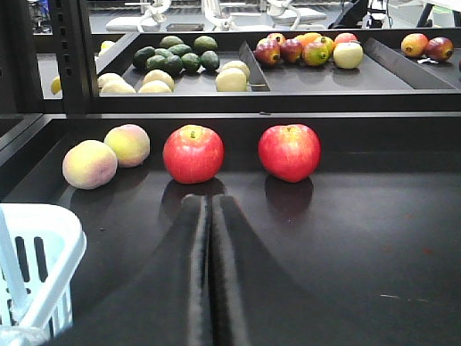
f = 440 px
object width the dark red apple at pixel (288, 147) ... 9.6 cm
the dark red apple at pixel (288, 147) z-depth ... 67.5 cm
